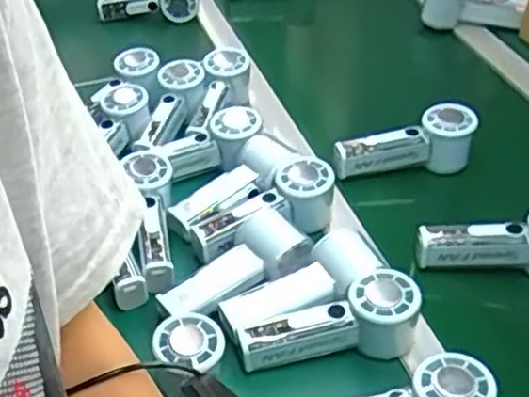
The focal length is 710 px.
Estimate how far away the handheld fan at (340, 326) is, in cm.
61.2
